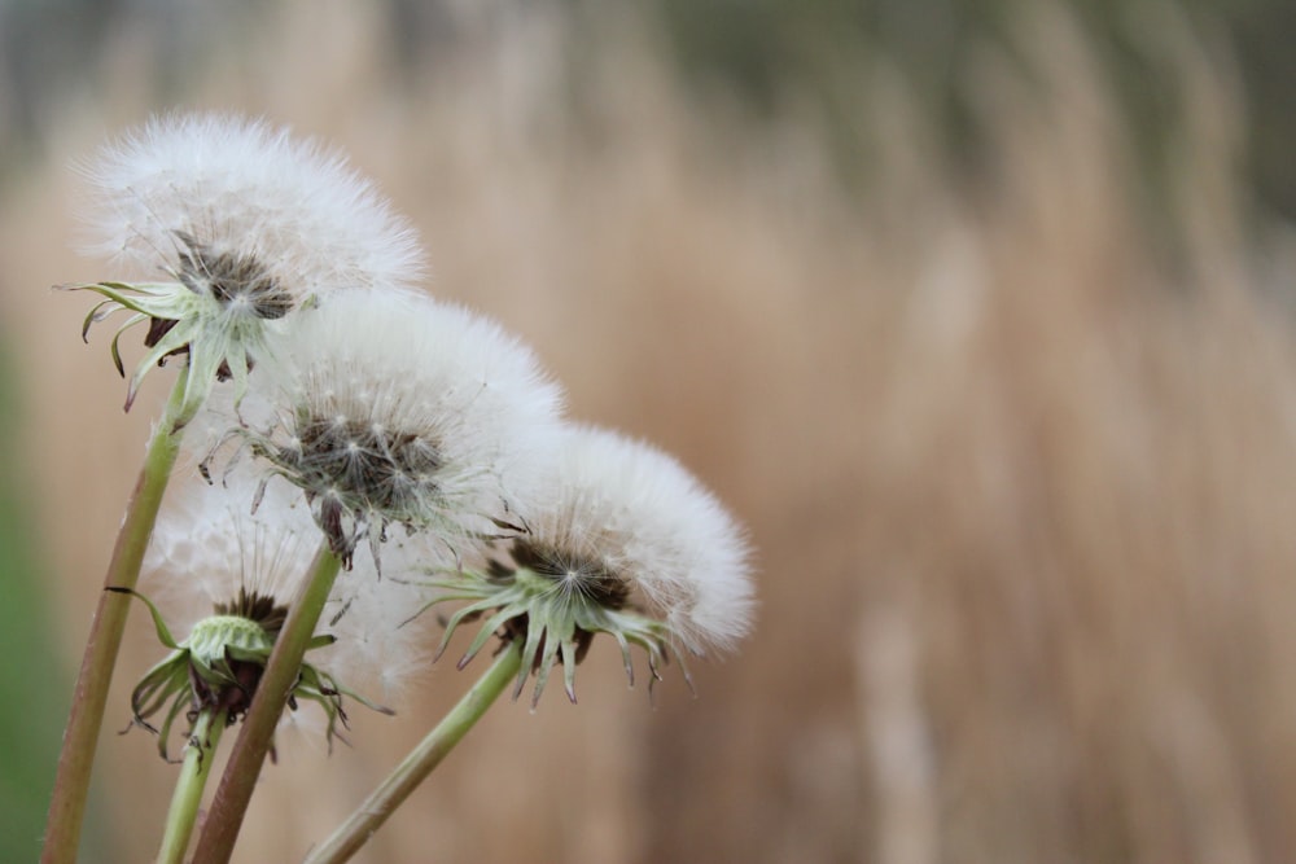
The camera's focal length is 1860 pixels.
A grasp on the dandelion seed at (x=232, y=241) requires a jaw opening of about 3.8 cm.
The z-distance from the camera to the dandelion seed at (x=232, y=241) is 21.2 cm.
